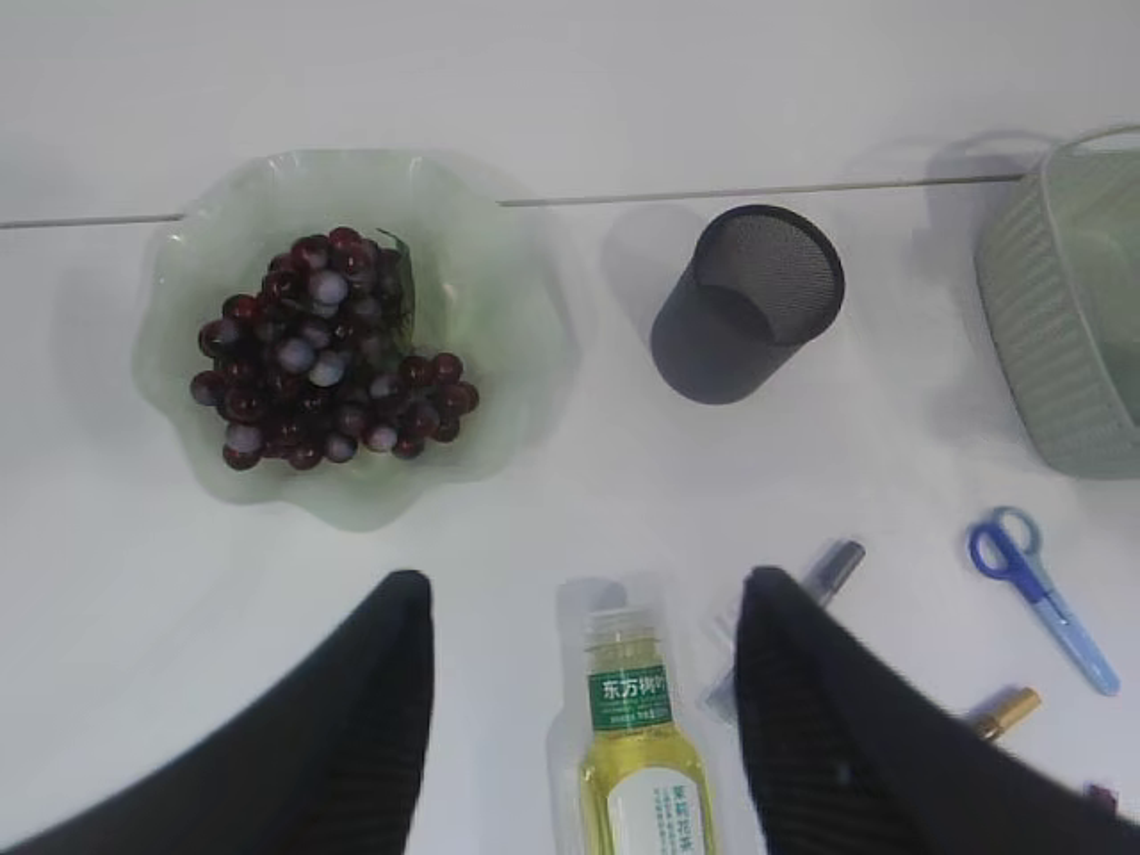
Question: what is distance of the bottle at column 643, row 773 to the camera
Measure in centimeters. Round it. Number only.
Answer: 42

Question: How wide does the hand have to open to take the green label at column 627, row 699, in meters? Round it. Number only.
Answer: 0.03

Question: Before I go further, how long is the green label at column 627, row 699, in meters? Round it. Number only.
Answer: 0.04

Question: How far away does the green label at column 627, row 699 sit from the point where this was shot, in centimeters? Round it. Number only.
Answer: 43

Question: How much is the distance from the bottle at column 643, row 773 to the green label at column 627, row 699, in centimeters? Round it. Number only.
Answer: 3

